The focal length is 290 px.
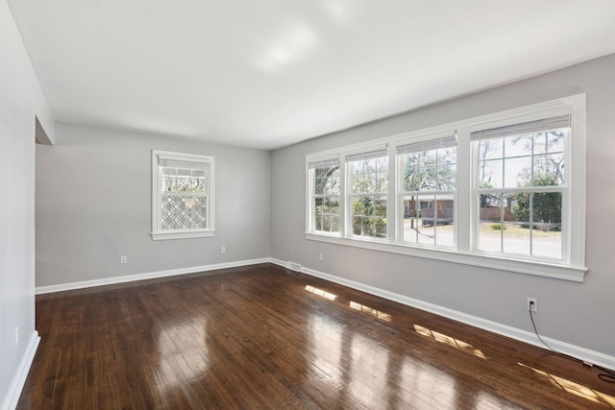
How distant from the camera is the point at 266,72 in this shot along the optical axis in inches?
106

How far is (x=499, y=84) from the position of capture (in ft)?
9.55

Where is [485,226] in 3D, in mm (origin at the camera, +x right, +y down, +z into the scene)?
(1963, 233, 3141)

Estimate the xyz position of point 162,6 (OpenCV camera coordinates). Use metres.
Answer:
(-0.92, -1.27, 1.82)

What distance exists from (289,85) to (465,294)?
9.81ft

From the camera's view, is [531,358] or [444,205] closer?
[531,358]

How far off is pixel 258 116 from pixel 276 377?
3.19 meters

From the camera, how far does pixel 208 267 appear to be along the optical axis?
18.6 feet

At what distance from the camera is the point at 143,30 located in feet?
6.80

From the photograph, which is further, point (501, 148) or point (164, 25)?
point (501, 148)

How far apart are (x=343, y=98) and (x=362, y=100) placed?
0.24 meters

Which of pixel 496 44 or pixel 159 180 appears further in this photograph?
pixel 159 180

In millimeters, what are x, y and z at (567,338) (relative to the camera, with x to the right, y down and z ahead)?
(2312, 1188, 2537)

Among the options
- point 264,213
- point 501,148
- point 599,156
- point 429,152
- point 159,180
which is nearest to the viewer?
point 599,156

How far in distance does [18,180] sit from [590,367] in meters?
4.69

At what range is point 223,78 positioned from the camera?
2.84 m

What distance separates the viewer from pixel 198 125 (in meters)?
4.46

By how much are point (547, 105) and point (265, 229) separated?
5.19 metres

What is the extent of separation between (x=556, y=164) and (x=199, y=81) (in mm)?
3552

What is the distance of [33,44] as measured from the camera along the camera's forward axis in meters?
2.26

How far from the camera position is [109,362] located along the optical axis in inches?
94.7

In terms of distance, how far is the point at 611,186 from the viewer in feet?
7.66

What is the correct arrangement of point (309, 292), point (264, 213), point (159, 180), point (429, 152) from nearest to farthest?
point (429, 152), point (309, 292), point (159, 180), point (264, 213)
